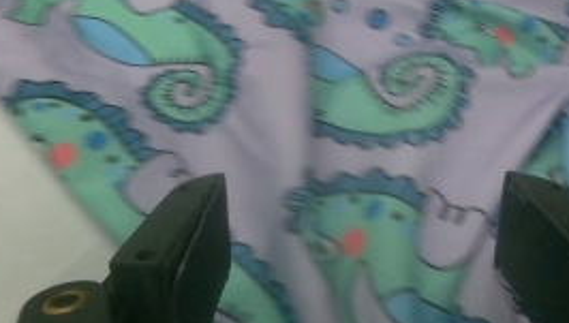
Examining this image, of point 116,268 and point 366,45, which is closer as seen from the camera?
point 116,268

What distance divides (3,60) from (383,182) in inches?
5.38

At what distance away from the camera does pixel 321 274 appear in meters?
0.129

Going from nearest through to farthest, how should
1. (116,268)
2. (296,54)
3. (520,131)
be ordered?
(116,268) → (520,131) → (296,54)

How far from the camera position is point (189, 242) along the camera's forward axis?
7.8 centimetres

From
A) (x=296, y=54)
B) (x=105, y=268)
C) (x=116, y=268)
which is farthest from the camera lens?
(x=296, y=54)

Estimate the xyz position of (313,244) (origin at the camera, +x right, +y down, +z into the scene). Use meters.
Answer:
(0.009, 0.024, 0.134)

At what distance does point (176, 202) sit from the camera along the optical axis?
89 millimetres

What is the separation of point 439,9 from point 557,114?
0.217 feet

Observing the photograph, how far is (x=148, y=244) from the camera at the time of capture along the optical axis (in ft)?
0.242

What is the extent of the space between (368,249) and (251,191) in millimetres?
40

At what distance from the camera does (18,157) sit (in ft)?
0.495

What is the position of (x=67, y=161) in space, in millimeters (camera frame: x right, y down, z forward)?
(-65, 0, 144)

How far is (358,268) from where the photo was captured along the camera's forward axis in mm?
129

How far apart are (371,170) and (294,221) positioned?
31 millimetres

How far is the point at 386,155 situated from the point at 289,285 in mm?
54

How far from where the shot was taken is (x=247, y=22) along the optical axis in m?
0.182

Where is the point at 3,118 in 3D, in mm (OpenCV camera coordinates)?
(-92, -14, 159)

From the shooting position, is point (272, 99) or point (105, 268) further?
point (272, 99)

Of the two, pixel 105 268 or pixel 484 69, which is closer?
pixel 105 268

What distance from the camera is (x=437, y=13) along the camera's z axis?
0.188 metres

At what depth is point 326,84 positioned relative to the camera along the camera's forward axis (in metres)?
0.167

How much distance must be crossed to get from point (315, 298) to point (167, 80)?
92mm
